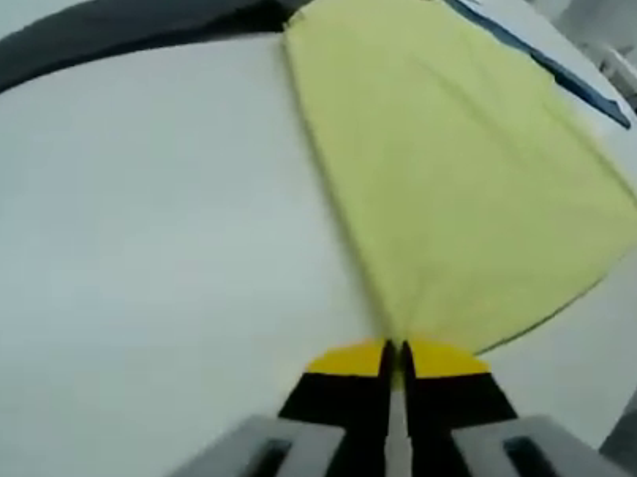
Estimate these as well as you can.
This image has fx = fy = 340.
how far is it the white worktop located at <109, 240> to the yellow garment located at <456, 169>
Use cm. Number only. 19.0
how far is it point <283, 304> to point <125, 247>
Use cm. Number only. 7.1
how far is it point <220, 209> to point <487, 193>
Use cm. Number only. 15.4
